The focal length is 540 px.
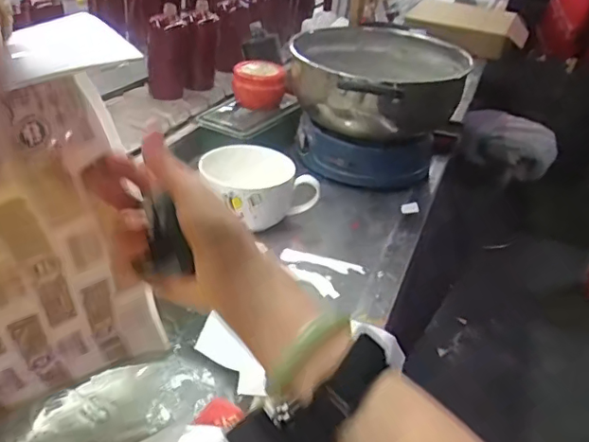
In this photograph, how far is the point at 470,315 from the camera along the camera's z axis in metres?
1.850

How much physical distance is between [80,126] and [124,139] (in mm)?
704

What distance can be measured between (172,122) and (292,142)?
0.273 m

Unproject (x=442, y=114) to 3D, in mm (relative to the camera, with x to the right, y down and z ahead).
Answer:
(283, -202, 1036)

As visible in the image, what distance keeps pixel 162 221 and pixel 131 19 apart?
123.1cm

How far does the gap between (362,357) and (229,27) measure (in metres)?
1.185

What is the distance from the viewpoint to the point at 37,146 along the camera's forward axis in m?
0.355

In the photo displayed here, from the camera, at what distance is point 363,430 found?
0.319 metres

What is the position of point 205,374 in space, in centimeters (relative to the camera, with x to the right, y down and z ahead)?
(-10.9, 18.6, 65.9)

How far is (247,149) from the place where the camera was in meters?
0.882

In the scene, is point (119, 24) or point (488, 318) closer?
point (119, 24)

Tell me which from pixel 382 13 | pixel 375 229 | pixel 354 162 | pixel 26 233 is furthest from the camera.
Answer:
pixel 382 13

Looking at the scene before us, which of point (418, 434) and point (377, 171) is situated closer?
point (418, 434)

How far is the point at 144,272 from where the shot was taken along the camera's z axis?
388 millimetres

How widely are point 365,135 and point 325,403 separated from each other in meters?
0.706

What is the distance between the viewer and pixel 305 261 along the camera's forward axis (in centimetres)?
79.7

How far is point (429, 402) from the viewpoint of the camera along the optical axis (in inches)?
12.92

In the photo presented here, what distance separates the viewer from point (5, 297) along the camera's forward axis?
1.466ft

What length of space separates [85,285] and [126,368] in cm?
19.0

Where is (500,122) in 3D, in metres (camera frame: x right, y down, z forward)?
(0.821, -0.393, 2.167)

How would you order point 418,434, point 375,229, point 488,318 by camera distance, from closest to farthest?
1. point 418,434
2. point 375,229
3. point 488,318

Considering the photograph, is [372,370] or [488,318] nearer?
[372,370]

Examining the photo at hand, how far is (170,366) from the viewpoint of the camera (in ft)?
2.148
